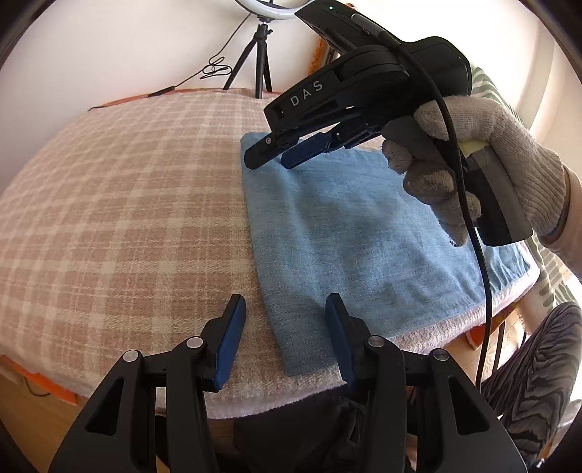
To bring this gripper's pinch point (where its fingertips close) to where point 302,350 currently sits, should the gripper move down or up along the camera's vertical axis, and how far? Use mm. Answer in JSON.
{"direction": "down", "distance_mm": 26}

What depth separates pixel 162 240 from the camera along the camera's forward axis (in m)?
0.145

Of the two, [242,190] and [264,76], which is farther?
[264,76]

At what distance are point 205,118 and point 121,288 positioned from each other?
0.289m

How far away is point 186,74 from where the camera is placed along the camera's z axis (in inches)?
16.84

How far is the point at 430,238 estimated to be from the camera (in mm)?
198

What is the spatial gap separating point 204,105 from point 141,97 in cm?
24.6

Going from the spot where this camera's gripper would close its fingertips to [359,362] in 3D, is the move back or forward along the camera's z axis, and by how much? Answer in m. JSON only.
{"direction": "back", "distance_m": 0.062}

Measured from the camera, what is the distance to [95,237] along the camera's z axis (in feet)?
0.429

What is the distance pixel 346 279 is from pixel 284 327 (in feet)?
0.185

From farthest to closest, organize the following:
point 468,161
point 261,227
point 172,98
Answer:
point 172,98 > point 261,227 > point 468,161

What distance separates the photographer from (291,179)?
208mm

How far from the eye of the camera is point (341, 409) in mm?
264

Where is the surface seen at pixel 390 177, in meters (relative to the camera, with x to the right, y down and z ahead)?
(0.130, -0.081, 0.254)

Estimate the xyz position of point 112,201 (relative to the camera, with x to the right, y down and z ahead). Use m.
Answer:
(-0.160, -0.036, 0.157)

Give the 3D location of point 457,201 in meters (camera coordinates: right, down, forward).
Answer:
(0.100, -0.023, 0.102)

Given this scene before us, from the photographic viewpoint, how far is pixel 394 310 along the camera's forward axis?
0.139m

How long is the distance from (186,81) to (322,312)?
614mm

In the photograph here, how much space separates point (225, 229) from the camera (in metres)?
0.163

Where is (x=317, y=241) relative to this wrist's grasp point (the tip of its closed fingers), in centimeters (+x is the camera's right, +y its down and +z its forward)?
(2.3, -3.4, 3.6)

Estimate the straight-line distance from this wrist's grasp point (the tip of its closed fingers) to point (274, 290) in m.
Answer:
0.010

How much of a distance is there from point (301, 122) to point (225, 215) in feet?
0.304

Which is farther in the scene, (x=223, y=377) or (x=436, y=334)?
(x=436, y=334)

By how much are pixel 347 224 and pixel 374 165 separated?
13.2 centimetres

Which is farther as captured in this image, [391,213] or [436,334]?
[391,213]

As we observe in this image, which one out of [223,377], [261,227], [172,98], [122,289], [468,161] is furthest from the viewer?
[172,98]

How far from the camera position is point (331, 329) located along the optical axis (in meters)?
0.105
